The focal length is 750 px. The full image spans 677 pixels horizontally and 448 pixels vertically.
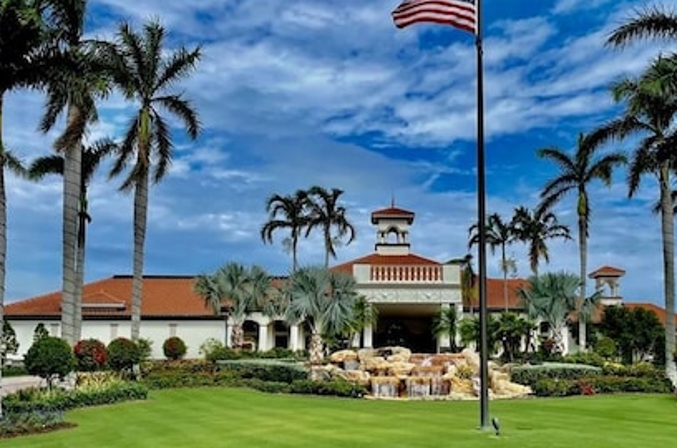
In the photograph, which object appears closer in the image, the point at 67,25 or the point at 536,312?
the point at 67,25

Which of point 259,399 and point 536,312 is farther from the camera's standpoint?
point 536,312

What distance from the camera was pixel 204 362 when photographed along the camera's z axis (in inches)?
1559

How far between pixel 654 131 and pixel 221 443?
994 inches

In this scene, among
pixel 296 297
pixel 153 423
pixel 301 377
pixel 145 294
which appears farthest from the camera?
pixel 145 294

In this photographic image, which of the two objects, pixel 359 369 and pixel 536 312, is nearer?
pixel 359 369

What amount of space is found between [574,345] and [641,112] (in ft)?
94.5

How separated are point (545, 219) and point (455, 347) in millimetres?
12903

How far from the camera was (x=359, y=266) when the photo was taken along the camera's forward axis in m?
47.0

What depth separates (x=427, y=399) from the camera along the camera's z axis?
2965 cm

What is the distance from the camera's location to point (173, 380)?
33.0 meters

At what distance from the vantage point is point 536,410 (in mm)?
23426

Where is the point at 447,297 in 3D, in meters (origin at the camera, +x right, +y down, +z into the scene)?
(6.84, 4.64, 46.63)

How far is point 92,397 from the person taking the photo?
25.3 m

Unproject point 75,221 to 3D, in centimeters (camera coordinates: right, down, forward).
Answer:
(-991, -9, 2936)

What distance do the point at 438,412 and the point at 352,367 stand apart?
13468 millimetres

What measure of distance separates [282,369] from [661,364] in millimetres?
27590

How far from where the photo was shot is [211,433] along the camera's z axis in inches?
694

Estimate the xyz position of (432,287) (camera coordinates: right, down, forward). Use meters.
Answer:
(5.93, 4.03, 46.89)

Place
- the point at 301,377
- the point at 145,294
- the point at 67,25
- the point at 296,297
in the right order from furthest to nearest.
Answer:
1. the point at 145,294
2. the point at 296,297
3. the point at 301,377
4. the point at 67,25

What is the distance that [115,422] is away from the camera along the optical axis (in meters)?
20.5

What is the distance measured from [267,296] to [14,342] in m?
18.2

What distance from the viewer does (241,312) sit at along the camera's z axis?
5163cm
